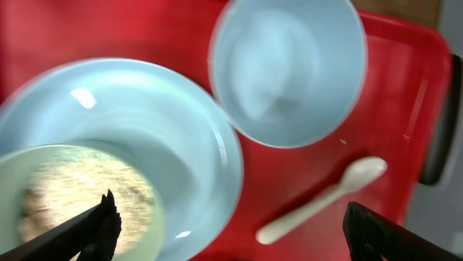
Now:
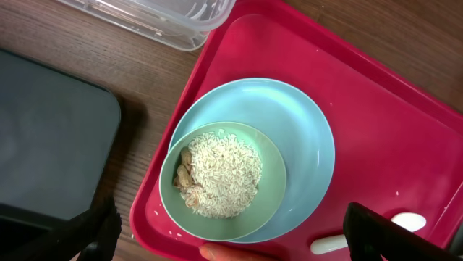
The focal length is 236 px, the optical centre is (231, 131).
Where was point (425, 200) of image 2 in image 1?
[379, 137]
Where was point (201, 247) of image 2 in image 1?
out of view
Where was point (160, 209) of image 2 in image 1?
out of view
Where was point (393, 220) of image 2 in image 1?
[346, 173]
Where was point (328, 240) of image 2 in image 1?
[275, 224]
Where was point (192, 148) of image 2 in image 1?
[34, 187]
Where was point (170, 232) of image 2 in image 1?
out of view
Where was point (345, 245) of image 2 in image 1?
[297, 222]
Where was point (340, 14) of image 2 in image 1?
out of view
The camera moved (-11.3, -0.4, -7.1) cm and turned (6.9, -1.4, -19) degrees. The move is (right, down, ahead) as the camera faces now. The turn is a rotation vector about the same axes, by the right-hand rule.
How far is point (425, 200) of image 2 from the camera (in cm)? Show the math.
Match in image 1: (379, 137)
Lens distortion: small
With the camera's turn undone = (379, 137) rotated by (-6.9, 1.4, 19) degrees = (375, 216)
Shift in x = 375 - 425 = -50 px
Pixels from centre = 375 - 231 = 144 px
Depth = (focal length * move right - pixels from centre * move ahead) / shift = (236 * (-11.3) - 144 * (-7.1)) / (-50) = (-2666.8 - (-1022.4)) / (-50) = -1644.4 / (-50) = 32.9 cm
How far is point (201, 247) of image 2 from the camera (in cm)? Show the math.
Match in image 1: out of view, so can't triangulate
Estimated depth ≈ 27.9 cm
